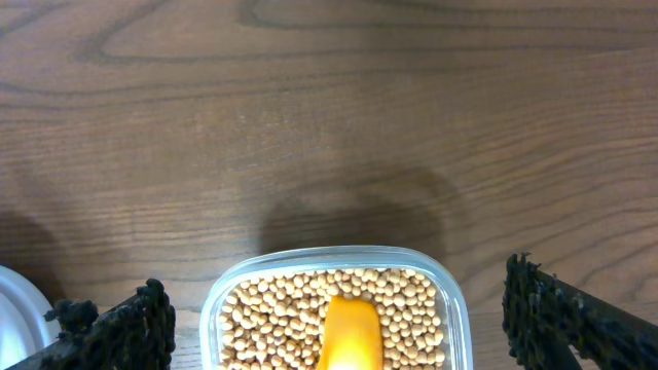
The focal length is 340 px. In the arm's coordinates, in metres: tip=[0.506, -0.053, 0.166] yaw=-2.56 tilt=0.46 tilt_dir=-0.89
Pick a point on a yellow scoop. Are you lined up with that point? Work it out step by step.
Yellow scoop: at (353, 334)
Going straight down, the gripper lands at: (335, 245)
Gap right in the picture ≈ 0.011 m
Gap up in the picture ≈ -0.049 m
Picture right, in the arm's axes = (cos(yaw), sin(yaw)) = (cos(-2.56), sin(-2.56)) = (-0.836, -0.549)
Picture up, in the arm's axes = (-sin(yaw), cos(yaw)) = (0.549, -0.836)
Move = gap right × picture right + gap up × picture up = 0.011 × (-0.836, -0.549) + (-0.049) × (0.549, -0.836) = (-0.036, 0.035) m
Target = tip + move = (0.506, -0.053) + (-0.036, 0.035) = (0.470, -0.018) m
Length of the move = √((-0.036)² + 0.035²) = 0.050 m
Lined up (within 0.02 m)? 0.050 ≥ 0.02, so no
